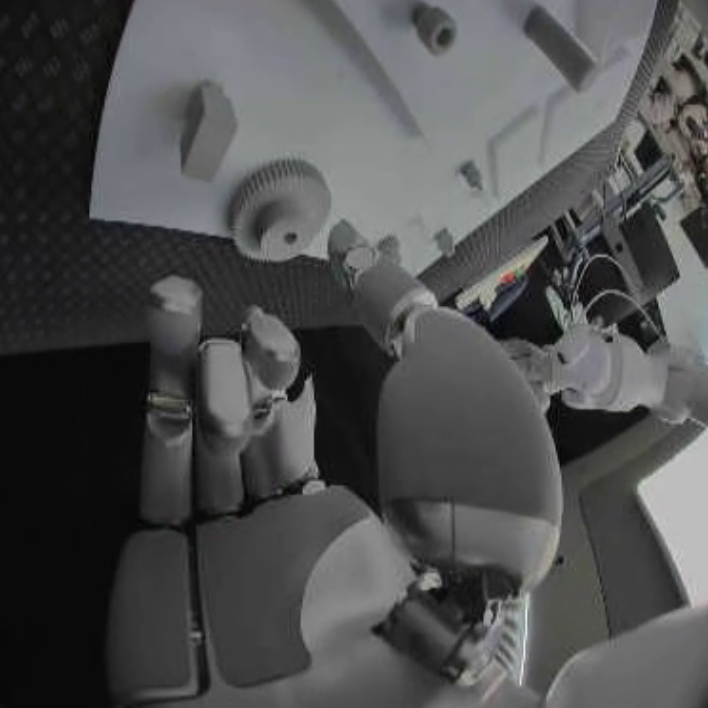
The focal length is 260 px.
Which one's further back, pixel <499, 172> or the gear at <278, 206>? -> Pixel <499, 172>
Compared with the short peg at <210, 126>, is pixel <370, 162> closer to the camera? (yes/no) -> No
Between pixel <421, 216> and pixel <303, 185>, which is further from where the shot was taken? -> Pixel <421, 216>
need distance the gear at <278, 206> to the short peg at <210, 126>
Give it in centimetres. A rough figure will do. -> 6 centimetres
Out of pixel <286, 297> and pixel <286, 141>, which one is the farther away? -> Pixel <286, 297>
So how far away from us is pixel <362, 166> in this picture? Give it in centimetres. A rough figure will do. -> 14 centimetres
